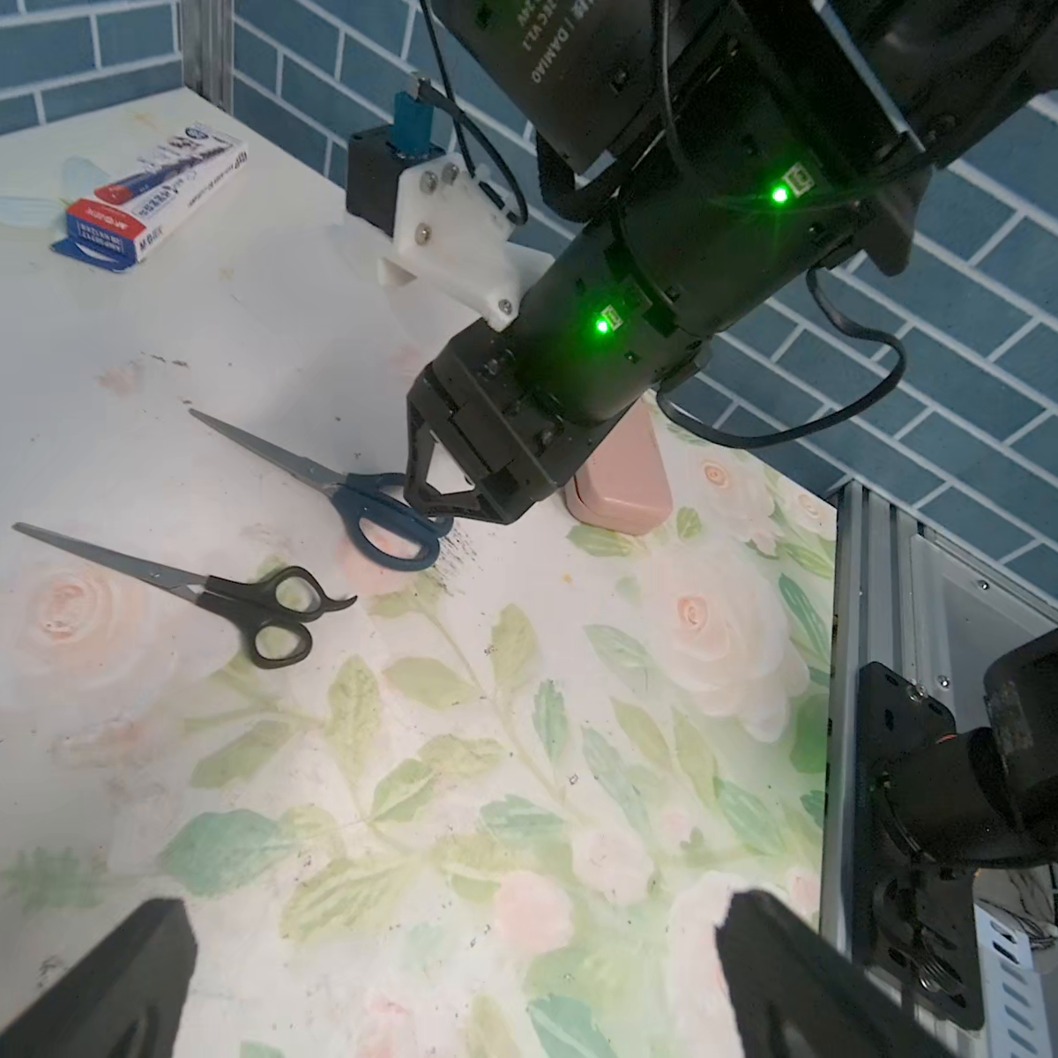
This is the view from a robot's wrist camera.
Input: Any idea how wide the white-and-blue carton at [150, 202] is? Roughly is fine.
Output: 48 mm
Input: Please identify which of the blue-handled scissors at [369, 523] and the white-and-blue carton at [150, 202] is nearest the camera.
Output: The blue-handled scissors
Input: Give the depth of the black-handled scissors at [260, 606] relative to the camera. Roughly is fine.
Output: 297 mm
